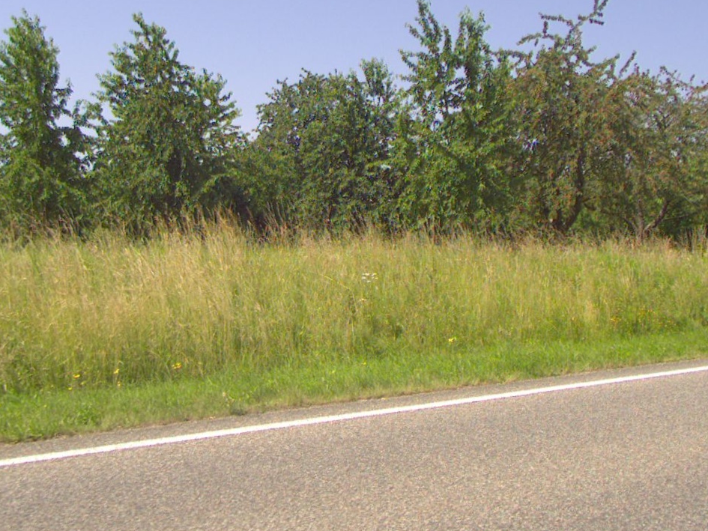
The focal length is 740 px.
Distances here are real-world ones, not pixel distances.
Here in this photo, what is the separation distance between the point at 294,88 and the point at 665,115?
20.6 meters

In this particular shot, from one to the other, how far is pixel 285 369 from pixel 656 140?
25653 mm

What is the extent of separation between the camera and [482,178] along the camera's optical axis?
23.2m

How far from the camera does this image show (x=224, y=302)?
954cm

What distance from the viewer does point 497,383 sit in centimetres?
798

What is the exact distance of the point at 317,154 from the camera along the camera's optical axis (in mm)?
34774

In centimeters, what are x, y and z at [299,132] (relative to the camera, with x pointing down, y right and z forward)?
(-634, -277, 3660)

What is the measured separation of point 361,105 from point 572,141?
1200 cm

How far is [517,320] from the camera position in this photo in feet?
40.4

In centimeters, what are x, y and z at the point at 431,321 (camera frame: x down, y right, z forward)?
(80, 110, 1128)

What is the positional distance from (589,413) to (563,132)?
2646 cm

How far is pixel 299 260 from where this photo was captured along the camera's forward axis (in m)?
12.8

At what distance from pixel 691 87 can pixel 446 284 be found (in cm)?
2860

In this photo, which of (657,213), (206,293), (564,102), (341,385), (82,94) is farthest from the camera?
(657,213)

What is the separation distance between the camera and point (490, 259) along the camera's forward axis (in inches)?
584

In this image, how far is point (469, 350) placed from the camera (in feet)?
34.0

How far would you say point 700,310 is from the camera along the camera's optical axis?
1529 cm

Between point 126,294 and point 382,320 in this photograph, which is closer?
point 126,294

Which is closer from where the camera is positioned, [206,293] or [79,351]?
[79,351]

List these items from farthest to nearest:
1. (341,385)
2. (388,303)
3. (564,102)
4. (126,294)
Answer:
(564,102) > (388,303) > (126,294) > (341,385)

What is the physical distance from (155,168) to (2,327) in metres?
19.0

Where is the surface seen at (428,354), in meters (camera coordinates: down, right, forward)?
(1.08, 0.91, 9.59)
